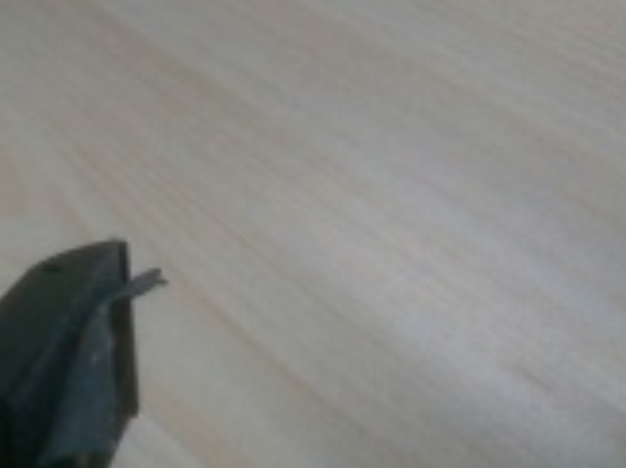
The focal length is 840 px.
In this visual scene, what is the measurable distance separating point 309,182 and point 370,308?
3.0cm

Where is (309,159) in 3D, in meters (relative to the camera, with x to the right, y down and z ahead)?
(-0.001, -0.015, 0.163)

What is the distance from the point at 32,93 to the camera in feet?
0.620

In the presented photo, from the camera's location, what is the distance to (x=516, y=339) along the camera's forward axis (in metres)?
0.136

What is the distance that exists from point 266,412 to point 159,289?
3.3 centimetres

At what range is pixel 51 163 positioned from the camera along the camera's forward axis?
0.178 meters

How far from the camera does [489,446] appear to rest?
130 mm

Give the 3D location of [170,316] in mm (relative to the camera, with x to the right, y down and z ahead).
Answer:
(-26, 15, 153)

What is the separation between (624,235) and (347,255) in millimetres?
48

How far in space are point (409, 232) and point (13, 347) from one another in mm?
88

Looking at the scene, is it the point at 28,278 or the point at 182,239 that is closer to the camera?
the point at 28,278

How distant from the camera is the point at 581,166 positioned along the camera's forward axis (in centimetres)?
14.9

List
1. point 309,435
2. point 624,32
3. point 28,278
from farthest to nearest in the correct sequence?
point 624,32 → point 309,435 → point 28,278

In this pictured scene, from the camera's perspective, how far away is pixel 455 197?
152mm

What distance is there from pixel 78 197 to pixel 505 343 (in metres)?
0.090

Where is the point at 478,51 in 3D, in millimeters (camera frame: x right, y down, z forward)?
(33, -36, 166)

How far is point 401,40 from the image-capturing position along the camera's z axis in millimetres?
172

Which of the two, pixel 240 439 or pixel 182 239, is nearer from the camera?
pixel 240 439

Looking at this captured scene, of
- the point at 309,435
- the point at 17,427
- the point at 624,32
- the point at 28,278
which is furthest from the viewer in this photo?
the point at 624,32

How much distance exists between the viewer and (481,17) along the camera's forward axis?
170 mm

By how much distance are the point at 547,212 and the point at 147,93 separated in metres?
0.088

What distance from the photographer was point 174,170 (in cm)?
16.9

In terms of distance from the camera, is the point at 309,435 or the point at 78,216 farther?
the point at 78,216
